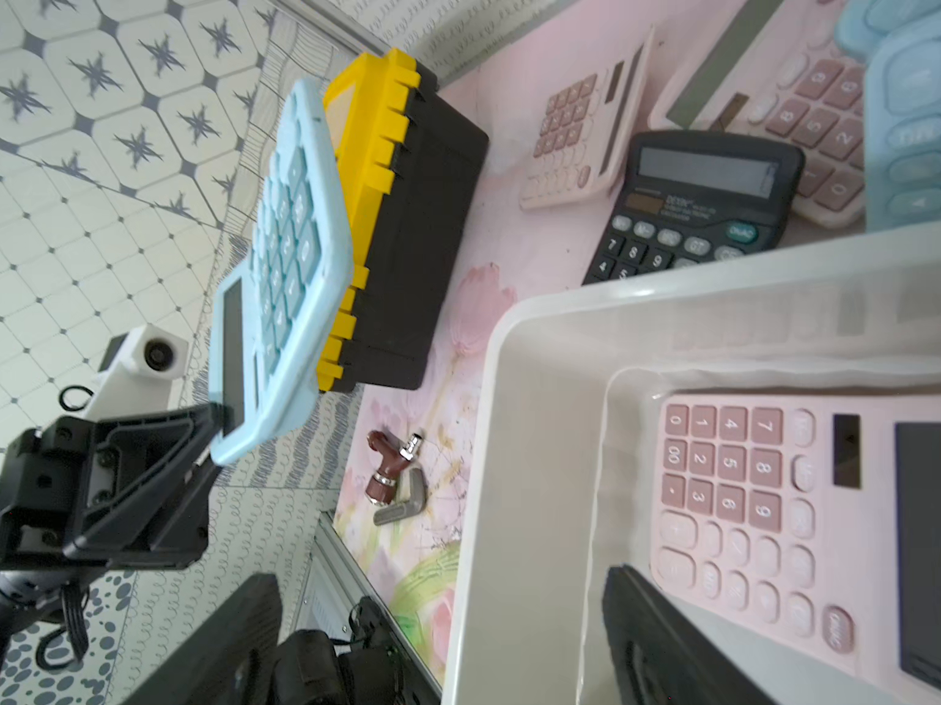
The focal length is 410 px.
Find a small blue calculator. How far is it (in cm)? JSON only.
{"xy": [277, 299], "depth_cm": 17.7}
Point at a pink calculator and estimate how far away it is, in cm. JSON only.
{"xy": [828, 528], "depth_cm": 20.1}
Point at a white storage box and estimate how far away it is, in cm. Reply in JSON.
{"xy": [901, 309], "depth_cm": 14.3}
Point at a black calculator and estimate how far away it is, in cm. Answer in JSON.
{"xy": [701, 207], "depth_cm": 27.8}
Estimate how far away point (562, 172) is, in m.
0.393
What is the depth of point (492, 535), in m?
0.232
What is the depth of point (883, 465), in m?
0.188
